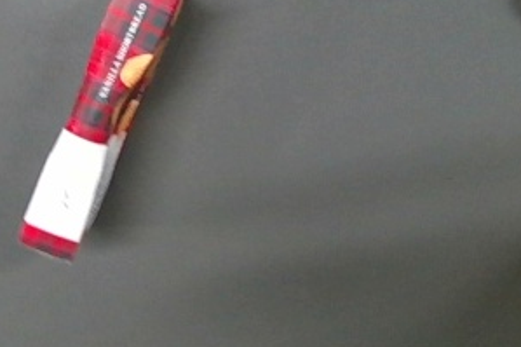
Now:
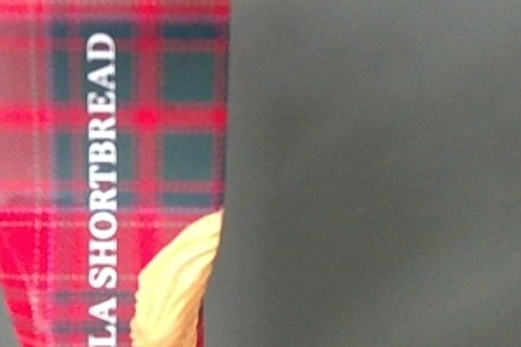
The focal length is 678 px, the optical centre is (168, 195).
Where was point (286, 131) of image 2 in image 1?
[200, 67]
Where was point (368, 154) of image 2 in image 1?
[246, 100]
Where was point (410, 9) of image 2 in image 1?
[298, 20]
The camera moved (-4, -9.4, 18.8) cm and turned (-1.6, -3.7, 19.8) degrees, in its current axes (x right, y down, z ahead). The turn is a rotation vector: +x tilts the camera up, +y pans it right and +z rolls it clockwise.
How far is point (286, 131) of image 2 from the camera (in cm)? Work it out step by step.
In image 1: (200, 67)
Lens distortion: small
Corrected for the turn = (200, 67) rotated by (1.6, 3.7, -19.8) degrees = (194, 36)
Parallax in y = 36 - 131 = -95 px
Pixels from centre = 36 - 195 = -159 px
Depth = (focal length · move down - pixels from centre · move ahead) / parallax = (678 · (-9.4) - (-159) · 18.8) / (-95) = (-6373.2 - (-2989.2)) / (-95) = -3384 / (-95) = 35.6 cm
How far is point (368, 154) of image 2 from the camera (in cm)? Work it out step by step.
In image 1: (246, 100)
Lens distortion: small
Corrected for the turn = (246, 100) rotated by (1.6, 3.7, -19.8) degrees = (250, 51)
Parallax in x = 250 - 368 = -118 px
Pixels from centre = 250 - 168 = 82 px
Depth = (focal length · move right - pixels from centre · move ahead) / parallax = (678 · (-4) - 82 · 18.8) / (-118) = (-2712 - 1541.6) / (-118) = -4253.6 / (-118) = 36.0 cm
